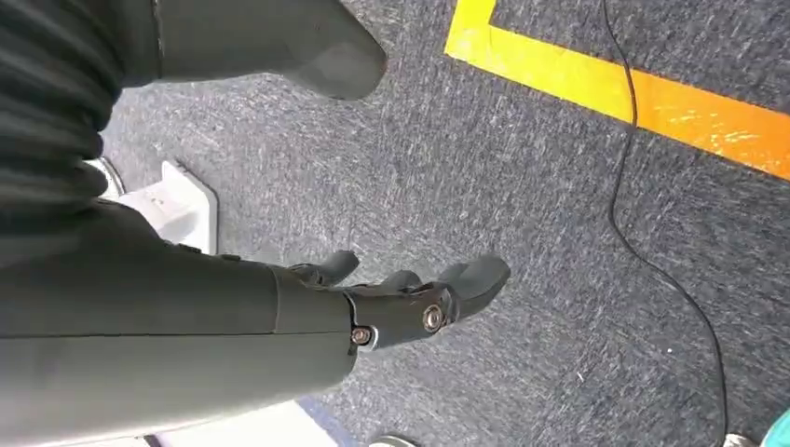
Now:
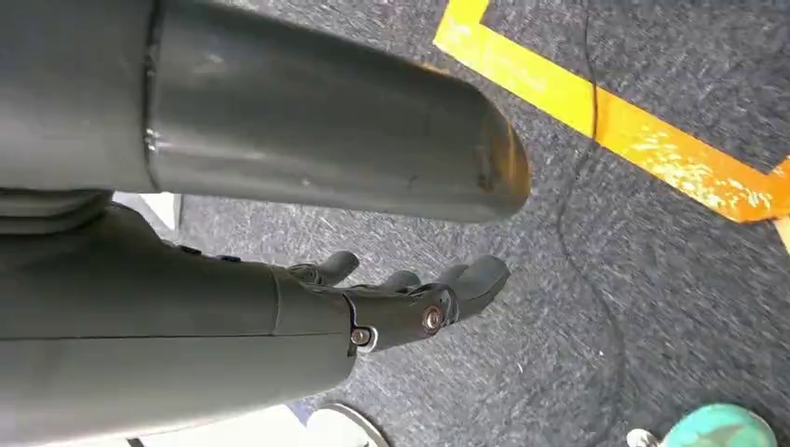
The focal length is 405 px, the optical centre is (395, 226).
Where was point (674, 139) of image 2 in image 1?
[716, 105]
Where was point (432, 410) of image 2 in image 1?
[490, 433]
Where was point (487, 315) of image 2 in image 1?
[536, 323]
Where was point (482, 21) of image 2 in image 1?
[490, 22]
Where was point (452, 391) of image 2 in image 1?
[509, 410]
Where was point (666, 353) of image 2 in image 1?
[746, 342]
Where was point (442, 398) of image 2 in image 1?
[500, 419]
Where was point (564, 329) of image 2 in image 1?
[622, 328]
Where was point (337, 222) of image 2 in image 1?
[369, 245]
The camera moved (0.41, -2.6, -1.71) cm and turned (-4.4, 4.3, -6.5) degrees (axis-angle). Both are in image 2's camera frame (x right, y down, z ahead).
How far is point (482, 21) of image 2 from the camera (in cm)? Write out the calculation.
Same point in image 1: (490, 22)
Lens distortion: small
Without the rotation = (490, 22) rotated by (4.4, -4.3, 6.5) degrees = (486, -4)
Parallax in y = -4 - 21 = -25 px
Pixels from centre = -4 - 226 = -230 px
Depth = (focal length × move down - pixels from centre × move ahead) / parallax = (405 × (-2.6) - (-230) × (-1.71)) / (-25) = (-1053 - 393.3) / (-25) = -1446.3 / (-25) = 57.9 cm
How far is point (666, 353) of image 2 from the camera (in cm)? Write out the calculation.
Same point in image 1: (746, 342)
Lens distortion: small
Without the rotation = (746, 342) rotated by (4.4, -4.3, 6.5) degrees = (677, 338)
Parallax in y = 338 - 353 = -15 px
Pixels from centre = 338 - 226 = 112 px
Depth = (focal length × move down - pixels from centre × move ahead) / parallax = (405 × (-2.6) - 112 × (-1.71)) / (-15) = (-1053 - (-191.52)) / (-15) = -861.48 / (-15) = 57.4 cm
